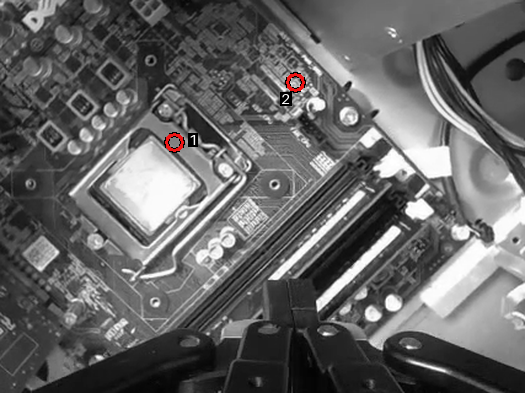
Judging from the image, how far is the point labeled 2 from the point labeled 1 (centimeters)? 5.7 cm.
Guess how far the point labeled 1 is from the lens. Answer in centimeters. 20.3 cm.
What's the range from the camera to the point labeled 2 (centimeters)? 20.6 cm.
